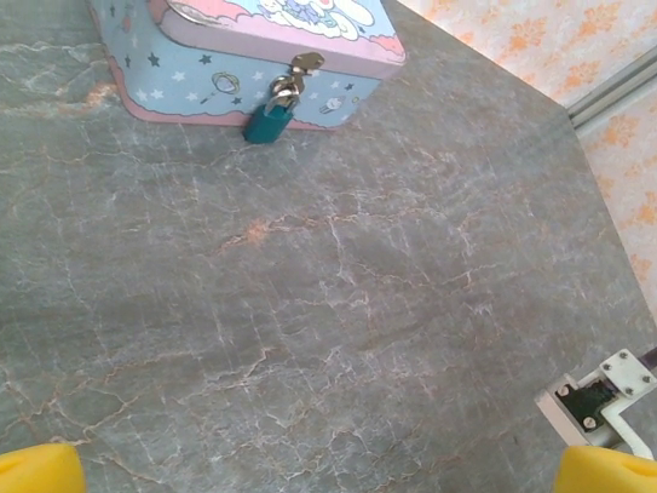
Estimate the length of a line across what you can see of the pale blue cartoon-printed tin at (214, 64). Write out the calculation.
True span ≈ 17.9 cm
Edge pixels: (110, 64), (402, 64)
Apparent span = 402 - 110 = 292 px
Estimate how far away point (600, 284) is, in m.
0.540
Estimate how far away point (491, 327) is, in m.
0.384
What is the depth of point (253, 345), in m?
0.253
